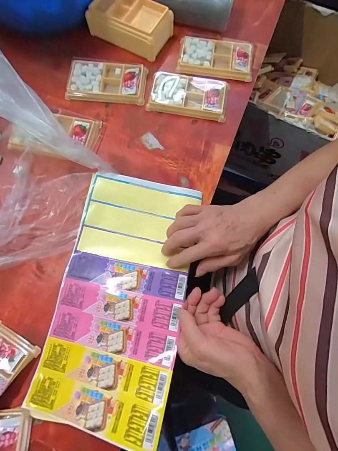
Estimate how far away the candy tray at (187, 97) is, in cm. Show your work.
Opposite edges: (151, 90), (226, 102)
Physical span: about 13.3 cm
Span in the image = sqrt((226 - 151)^2 + (102 - 90)^2) = 76 px
Focal length: about 240 px
Depth = focal length * physical span / span in the image = 240 * 13.3 / 76 = 42.0 cm
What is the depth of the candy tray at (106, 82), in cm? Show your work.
Opposite edges: (68, 78), (145, 85)
Physical span: about 14.0 cm
Span in the image = sqrt((145 - 68)^2 + (85 - 78)^2) = 77 px
Depth = focal length * physical span / span in the image = 240 * 14.0 / 77 = 43.6 cm
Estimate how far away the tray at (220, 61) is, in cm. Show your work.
Opposite edges: (180, 53), (252, 62)
Physical span: about 13.6 cm
Span in the image = sqrt((252 - 180)^2 + (62 - 53)^2) = 73 px
Depth = focal length * physical span / span in the image = 240 * 13.6 / 73 = 44.7 cm
